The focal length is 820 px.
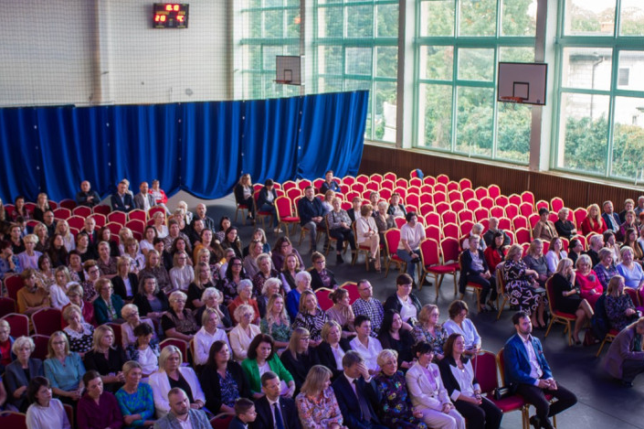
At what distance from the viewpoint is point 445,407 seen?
6.46 m

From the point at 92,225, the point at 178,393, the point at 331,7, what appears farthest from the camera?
the point at 331,7

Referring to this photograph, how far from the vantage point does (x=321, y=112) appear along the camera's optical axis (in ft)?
59.0

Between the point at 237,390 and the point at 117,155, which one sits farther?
the point at 117,155

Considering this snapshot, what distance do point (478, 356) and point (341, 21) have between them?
1443cm

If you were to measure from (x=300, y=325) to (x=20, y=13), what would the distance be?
1482 cm

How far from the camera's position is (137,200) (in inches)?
535

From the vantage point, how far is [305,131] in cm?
1778

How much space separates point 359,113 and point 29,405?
44.4 feet

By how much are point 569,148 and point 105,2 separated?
475 inches

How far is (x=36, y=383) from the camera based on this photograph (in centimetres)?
565

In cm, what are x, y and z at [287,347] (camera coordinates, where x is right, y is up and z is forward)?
(-32, -121, 744)

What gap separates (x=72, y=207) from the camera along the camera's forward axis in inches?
537

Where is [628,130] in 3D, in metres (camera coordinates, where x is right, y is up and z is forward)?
(5.44, 1.49, 14.62)

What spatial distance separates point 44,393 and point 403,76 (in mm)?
13965

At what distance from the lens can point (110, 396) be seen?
5.88 meters

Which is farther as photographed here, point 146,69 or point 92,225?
point 146,69

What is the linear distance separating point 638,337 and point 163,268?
509 cm

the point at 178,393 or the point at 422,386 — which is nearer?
the point at 178,393

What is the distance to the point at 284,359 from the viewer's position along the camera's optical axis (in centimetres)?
686

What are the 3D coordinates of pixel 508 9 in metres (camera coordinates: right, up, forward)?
(3.65, 4.01, 16.21)

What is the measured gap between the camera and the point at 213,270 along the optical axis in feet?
29.6

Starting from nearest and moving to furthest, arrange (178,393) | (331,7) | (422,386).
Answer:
(178,393) < (422,386) < (331,7)
